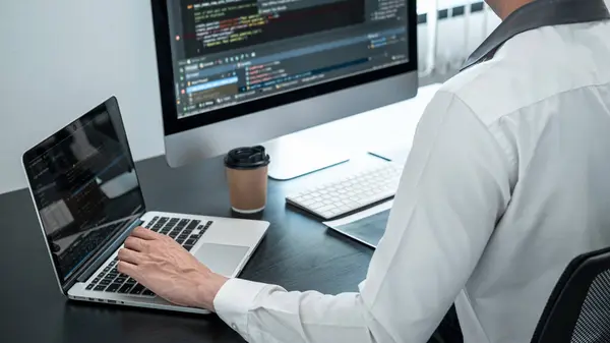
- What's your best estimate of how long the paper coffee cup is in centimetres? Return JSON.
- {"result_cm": 11}
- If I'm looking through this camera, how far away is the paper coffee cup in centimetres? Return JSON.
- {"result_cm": 204}
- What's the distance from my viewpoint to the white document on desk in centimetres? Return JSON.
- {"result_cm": 202}
